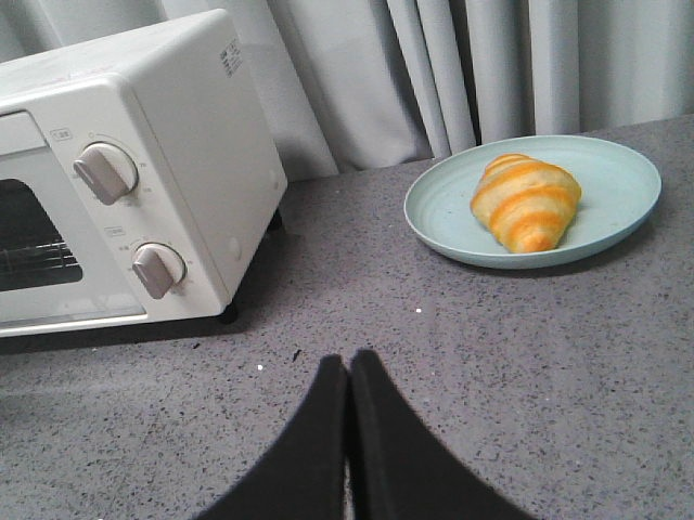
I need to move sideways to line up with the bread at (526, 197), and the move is fourteen centimetres right.
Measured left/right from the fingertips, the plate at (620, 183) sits twenty-three centimetres right.
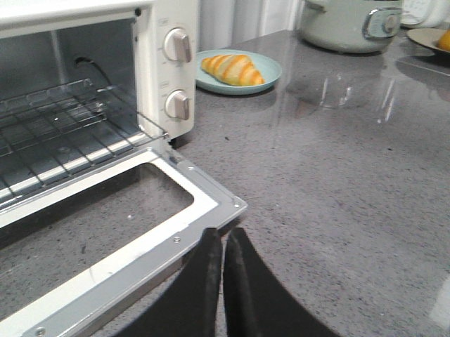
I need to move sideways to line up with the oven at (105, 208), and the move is thirteen centimetres left.
